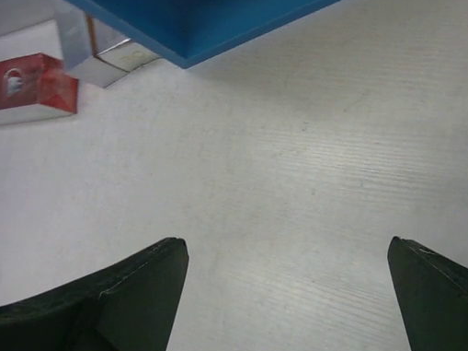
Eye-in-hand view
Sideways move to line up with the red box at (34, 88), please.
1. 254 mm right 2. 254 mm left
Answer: 2
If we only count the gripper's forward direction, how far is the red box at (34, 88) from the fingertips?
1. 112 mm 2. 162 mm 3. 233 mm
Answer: 3
